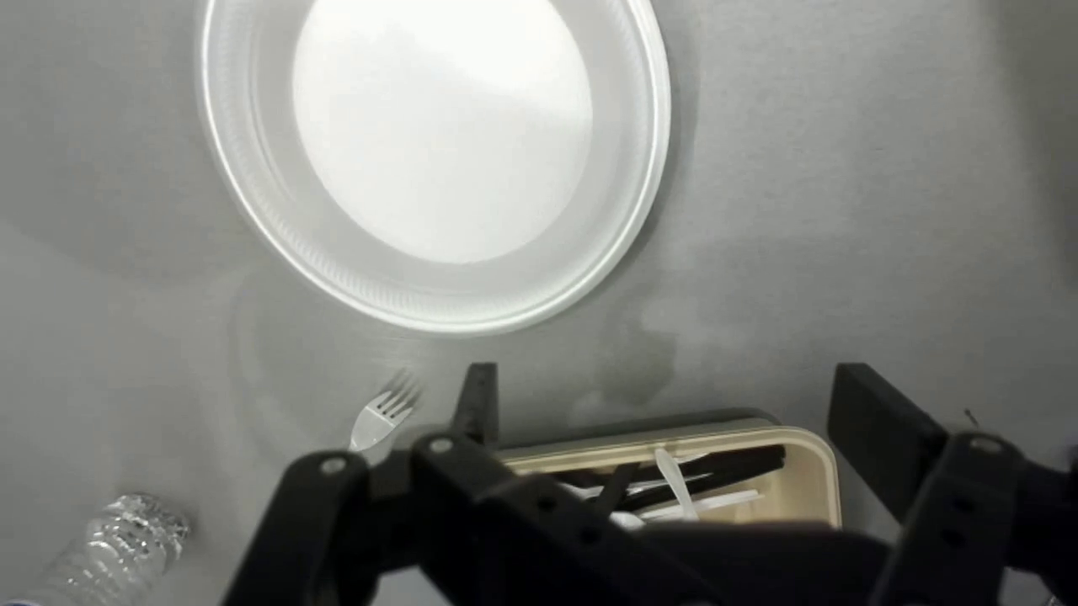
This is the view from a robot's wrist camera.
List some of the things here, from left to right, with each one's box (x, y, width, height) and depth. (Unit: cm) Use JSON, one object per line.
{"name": "clear plastic bottle", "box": [4, 494, 185, 112], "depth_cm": 43.9}
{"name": "white plastic plate", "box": [200, 0, 470, 334], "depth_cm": 31.7}
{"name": "white plastic fork", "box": [350, 369, 72, 82], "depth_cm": 38.9}
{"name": "beige plastic tray", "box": [500, 427, 341, 101], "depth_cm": 34.6}
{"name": "white plastic utensil", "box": [654, 448, 45, 73], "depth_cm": 31.7}

